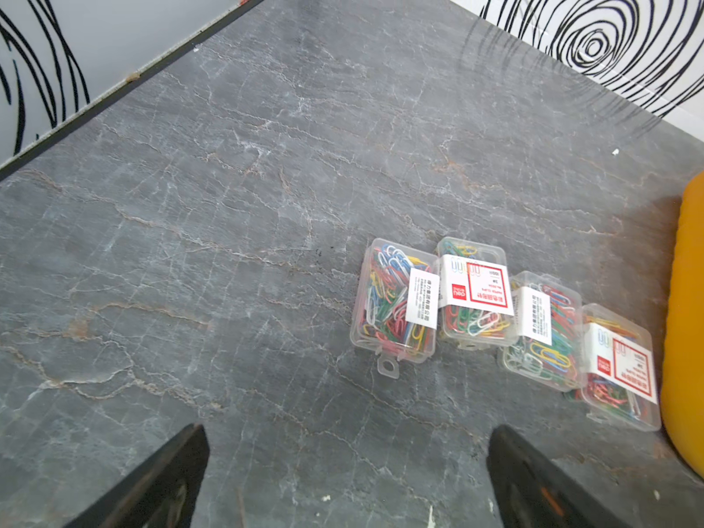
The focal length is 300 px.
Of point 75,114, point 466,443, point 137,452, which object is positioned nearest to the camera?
point 137,452

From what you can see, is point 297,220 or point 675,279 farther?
point 675,279

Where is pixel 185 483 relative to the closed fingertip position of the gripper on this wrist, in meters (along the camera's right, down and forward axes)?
(-0.046, 0.007, -0.013)

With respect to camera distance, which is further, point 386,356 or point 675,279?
point 675,279

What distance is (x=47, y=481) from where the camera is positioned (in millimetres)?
136

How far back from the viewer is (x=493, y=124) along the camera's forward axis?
32.7cm

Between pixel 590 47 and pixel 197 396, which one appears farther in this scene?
pixel 590 47

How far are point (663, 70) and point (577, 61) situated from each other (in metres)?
0.10

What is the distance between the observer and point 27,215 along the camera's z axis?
0.600 feet

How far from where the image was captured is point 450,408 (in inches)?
7.52

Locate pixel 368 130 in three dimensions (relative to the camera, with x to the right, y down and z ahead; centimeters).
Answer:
(1.5, -11.8, 28.1)

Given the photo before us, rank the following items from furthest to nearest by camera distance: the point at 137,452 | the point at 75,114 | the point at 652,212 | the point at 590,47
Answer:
the point at 590,47, the point at 652,212, the point at 75,114, the point at 137,452

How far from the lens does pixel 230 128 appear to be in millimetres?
246

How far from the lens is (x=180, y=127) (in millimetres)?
235

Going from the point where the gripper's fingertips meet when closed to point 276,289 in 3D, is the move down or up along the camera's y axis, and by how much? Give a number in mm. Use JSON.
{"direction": "up", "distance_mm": 35}

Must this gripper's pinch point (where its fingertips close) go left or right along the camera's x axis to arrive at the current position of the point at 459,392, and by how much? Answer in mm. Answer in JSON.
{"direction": "right", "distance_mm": 72}

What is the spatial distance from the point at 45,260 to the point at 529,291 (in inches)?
12.32

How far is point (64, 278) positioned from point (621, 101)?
0.63 metres

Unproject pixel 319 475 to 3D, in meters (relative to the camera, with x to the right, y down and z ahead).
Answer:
(-0.018, 0.109, 0.161)

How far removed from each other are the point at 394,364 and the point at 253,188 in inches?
6.22

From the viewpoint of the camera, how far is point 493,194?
0.924ft

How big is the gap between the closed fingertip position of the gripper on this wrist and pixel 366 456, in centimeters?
9.2

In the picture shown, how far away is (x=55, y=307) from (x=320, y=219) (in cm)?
16.8

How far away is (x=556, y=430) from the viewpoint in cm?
20.1

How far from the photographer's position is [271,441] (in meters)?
0.16

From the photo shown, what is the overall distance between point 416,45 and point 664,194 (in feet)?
1.08

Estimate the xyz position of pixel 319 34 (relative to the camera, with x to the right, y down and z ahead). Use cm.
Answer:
(-3.6, -23.6, 32.6)
